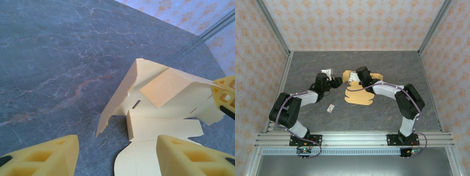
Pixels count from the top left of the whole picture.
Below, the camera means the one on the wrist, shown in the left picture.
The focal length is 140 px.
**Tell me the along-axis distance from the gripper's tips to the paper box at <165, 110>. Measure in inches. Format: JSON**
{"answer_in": 5.3}

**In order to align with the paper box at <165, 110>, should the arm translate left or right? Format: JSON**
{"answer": "right"}

